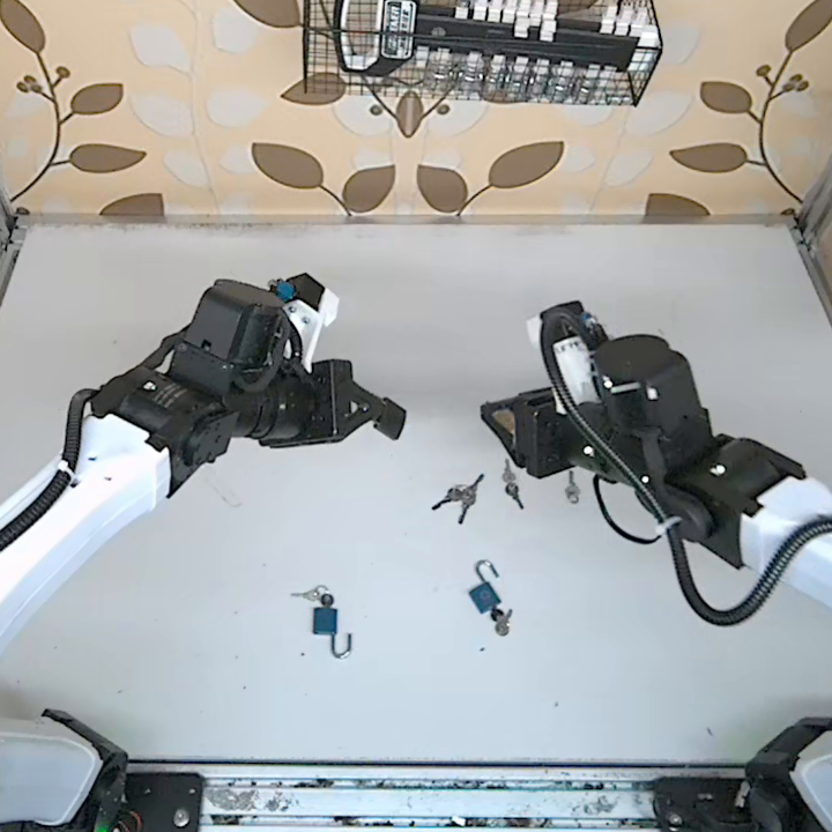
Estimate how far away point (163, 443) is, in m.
0.55
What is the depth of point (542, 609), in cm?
87.7
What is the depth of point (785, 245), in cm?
121.3
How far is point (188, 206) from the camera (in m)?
1.23
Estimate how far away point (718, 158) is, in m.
1.18
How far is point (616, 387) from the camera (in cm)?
63.3
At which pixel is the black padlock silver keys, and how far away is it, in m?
(463, 495), 0.956 m
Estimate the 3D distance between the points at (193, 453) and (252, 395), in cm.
9.7
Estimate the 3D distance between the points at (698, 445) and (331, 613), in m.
0.42
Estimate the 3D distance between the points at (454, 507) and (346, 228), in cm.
45.8
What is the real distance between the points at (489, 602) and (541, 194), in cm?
60.1
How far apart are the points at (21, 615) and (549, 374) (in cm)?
37.8
